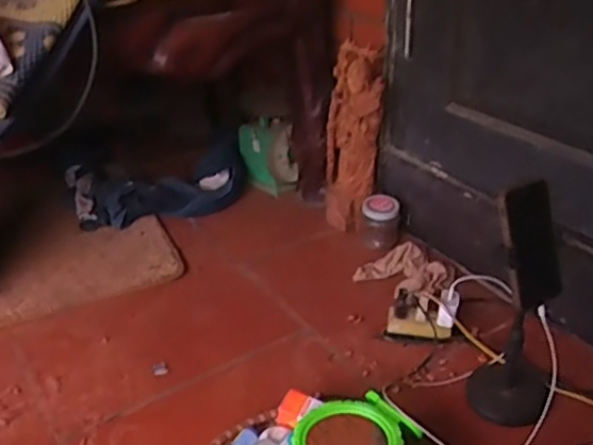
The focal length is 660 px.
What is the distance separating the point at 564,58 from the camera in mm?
903

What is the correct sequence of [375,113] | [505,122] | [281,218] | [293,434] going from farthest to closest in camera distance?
1. [281,218]
2. [375,113]
3. [505,122]
4. [293,434]

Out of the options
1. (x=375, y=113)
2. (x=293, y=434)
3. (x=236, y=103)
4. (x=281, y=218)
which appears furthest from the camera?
(x=236, y=103)

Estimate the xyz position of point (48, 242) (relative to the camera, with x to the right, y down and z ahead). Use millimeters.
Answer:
(-481, 38, 1306)

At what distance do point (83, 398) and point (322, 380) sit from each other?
34.2 centimetres

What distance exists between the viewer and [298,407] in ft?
2.838

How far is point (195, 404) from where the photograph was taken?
0.926 m

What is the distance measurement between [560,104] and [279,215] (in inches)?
23.98

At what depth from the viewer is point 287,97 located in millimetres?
1280

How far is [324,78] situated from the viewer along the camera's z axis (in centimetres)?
120.5

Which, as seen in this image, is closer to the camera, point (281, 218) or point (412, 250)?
point (412, 250)

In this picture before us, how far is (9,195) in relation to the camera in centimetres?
162.9

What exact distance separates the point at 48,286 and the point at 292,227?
461 mm

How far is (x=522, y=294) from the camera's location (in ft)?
2.674

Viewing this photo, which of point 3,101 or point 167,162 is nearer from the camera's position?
point 3,101

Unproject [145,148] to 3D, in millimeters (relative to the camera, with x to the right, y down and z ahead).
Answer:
(-373, -183, 1653)

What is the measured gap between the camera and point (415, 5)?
1.110 meters

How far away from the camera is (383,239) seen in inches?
48.73

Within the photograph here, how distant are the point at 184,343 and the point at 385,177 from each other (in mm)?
504

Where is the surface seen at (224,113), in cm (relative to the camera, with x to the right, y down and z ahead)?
(-17.4, -26.3, 160.5)

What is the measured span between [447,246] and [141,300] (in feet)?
1.863

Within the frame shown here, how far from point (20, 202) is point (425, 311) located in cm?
106.9

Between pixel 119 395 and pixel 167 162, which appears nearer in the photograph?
pixel 119 395
